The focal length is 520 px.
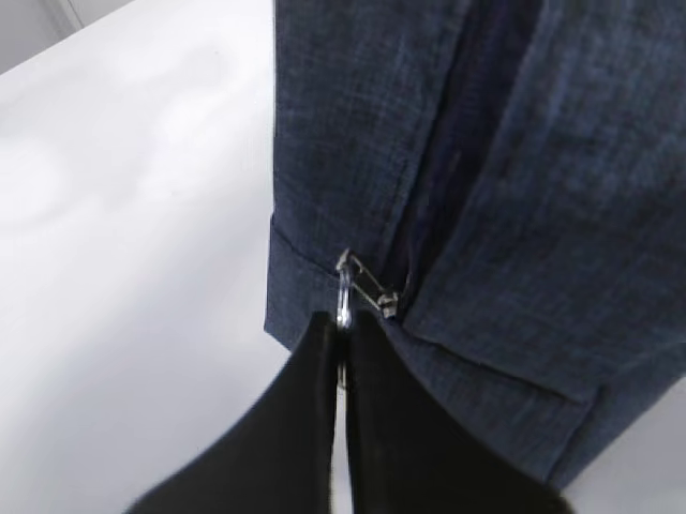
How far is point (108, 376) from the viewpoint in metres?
0.291

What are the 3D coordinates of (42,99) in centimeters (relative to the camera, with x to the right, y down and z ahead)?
(-33.9, -15.6, 59.4)

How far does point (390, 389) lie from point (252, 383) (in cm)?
19.4

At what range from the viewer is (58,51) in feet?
2.301

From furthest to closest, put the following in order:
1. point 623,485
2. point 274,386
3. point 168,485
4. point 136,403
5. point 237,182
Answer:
point 237,182 > point 136,403 > point 623,485 > point 274,386 > point 168,485

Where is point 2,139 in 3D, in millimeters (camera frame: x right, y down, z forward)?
(-348, -100, 538)

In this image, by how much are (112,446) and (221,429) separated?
57 millimetres

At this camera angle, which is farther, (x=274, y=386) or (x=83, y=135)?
(x=83, y=135)

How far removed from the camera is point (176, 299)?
32.2cm

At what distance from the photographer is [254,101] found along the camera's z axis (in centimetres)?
49.0

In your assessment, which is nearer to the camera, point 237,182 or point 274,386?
point 274,386

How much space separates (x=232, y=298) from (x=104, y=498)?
0.117m

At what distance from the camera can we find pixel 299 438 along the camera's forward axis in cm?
7.2

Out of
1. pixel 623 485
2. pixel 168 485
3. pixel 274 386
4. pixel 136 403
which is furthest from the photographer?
pixel 136 403

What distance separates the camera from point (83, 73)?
2.043 feet

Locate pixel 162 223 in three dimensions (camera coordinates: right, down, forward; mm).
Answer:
(-132, -11, 381)

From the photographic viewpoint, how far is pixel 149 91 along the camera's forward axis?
55.0 cm

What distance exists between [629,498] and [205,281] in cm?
24.3

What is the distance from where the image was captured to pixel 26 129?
0.544 metres

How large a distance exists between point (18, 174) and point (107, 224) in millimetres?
153

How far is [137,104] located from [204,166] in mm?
164

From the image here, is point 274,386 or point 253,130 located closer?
point 274,386

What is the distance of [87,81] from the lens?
1.980 ft
